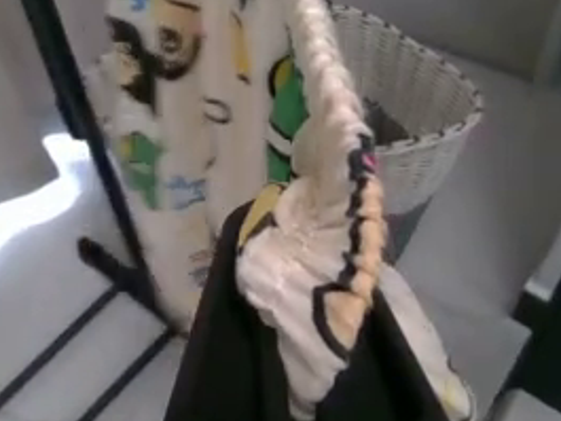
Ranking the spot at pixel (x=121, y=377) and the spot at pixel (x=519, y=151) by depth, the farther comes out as the spot at pixel (x=519, y=151).
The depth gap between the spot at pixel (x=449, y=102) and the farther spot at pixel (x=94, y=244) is 0.3 meters.
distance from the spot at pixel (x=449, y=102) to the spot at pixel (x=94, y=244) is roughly 0.7 meters
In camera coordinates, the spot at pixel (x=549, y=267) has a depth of 1.1 meters.
